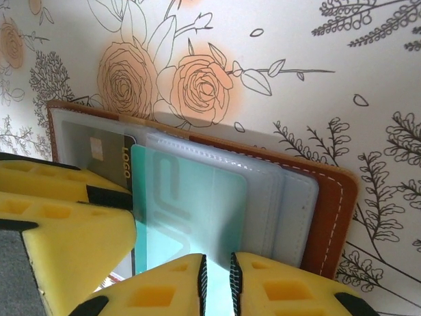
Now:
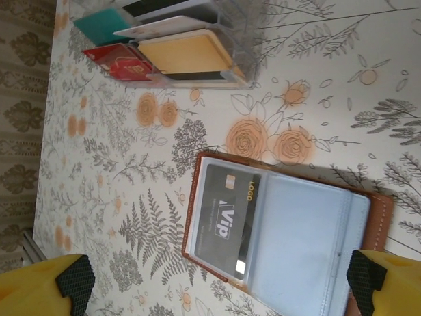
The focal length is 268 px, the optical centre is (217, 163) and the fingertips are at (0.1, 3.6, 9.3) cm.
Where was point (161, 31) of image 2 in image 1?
out of view
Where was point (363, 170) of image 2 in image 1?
[341, 134]
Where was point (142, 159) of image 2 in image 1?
[5, 124]
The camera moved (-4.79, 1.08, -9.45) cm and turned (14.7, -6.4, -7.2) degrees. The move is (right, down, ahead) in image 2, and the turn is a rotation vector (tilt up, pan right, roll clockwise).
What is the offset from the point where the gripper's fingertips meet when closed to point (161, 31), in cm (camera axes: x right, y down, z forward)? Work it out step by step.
In image 1: out of view, so can't triangulate
Depth by eye: about 20.0 cm
Right of the camera: about -4.2 cm
Down from the camera: about -10.0 cm
Offset = (right, down, depth) - fingertips = (-4.2, -10.0, 20.0) - (0.1, 3.6, 9.3) = (-4.3, -13.6, 10.7) cm
Would closing now pinch that exact spot? no
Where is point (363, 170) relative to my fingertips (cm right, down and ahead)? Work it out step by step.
In image 1: (341, 134)
Lens distortion: small
Corrected for the turn = (341, 134) rotated by (-14.7, 6.4, 7.2) degrees = (380, 222)
Parallax in y = 222 - 170 = 52 px
Pixels from centre = 222 - 163 = 59 px
Depth = (focal length * move down - pixels from centre * move ahead) / parallax = (268 * 1.08 - 59 * (-9.45)) / 52 = (289.44 - (-557.55)) / 52 = 846.99 / 52 = 16.3 cm
Right of the camera = (x - centre x) * depth / focal length = (363 - 217) * 16.3 / 268 = 8.9 cm
Down from the camera = (y - centre y) * depth / focal length = (170 - 163) * 16.3 / 268 = 0.4 cm
Offset = (right, down, depth) - fingertips = (8.9, 0.4, 16.3) - (0.1, 3.6, 9.3) = (8.8, -3.2, 7.0) cm
Would closing now pinch that exact spot? no
